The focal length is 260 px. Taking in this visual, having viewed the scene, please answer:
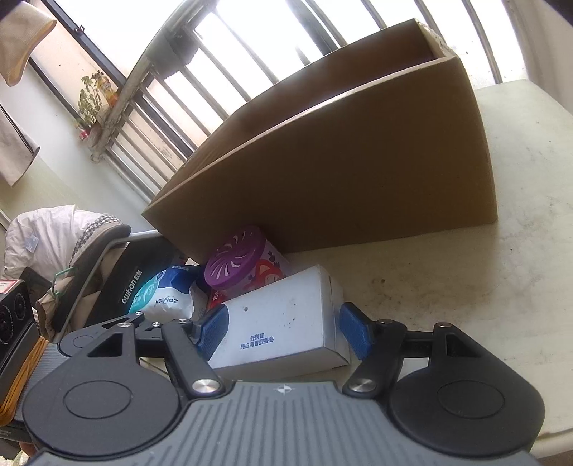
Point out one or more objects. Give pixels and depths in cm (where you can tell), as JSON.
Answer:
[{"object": "cardboard box", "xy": [340, 172], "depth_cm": 15.9}, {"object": "white soap box", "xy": [283, 323], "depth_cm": 13.8}, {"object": "table", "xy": [519, 222]}]

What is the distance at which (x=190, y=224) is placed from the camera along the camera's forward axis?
0.920 feet

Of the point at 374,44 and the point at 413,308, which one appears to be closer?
the point at 413,308

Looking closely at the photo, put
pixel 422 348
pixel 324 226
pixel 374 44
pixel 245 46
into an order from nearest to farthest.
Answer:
pixel 422 348 < pixel 324 226 < pixel 374 44 < pixel 245 46

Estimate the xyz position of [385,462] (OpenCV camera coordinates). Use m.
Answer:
(0.018, 0.038, 0.033)

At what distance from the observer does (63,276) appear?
1.314 ft

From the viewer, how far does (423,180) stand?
140mm

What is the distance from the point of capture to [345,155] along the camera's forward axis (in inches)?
5.84

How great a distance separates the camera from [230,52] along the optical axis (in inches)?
25.25

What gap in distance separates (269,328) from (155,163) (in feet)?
4.168

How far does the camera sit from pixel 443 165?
12.6cm

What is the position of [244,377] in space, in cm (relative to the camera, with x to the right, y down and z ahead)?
(-2.5, 8.2, 15.0)

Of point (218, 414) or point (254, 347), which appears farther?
point (254, 347)

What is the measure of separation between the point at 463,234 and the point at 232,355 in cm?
16.8

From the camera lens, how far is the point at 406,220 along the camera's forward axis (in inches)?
6.70

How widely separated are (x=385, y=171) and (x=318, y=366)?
117 millimetres

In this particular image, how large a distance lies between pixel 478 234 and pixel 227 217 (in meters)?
0.208

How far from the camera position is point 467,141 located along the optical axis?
0.108 metres
